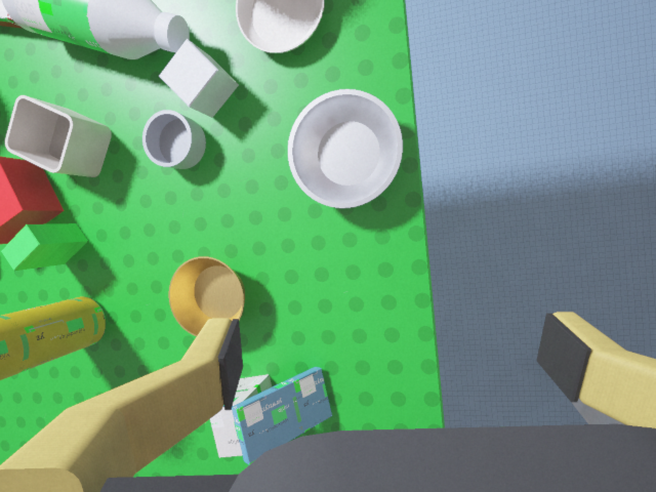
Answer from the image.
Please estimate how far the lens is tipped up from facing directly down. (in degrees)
14

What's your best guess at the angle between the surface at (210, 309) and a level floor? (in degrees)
0

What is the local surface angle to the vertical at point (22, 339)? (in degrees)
0

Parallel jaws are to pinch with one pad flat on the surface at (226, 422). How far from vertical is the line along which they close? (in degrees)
0

